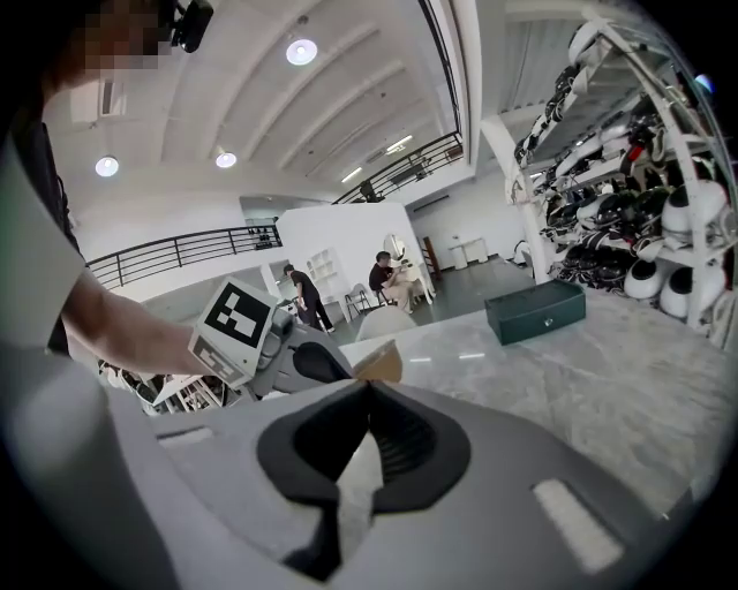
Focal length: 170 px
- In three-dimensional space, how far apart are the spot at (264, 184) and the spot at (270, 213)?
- ~1.2 m
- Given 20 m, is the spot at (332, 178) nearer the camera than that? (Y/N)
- Y
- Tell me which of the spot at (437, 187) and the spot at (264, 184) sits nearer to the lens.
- the spot at (437, 187)
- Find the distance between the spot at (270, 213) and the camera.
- ~6.2 m
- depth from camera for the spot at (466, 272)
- ~4.6 m
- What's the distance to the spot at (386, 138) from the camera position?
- ~6.2 m
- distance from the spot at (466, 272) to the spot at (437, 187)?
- ~2.5 m
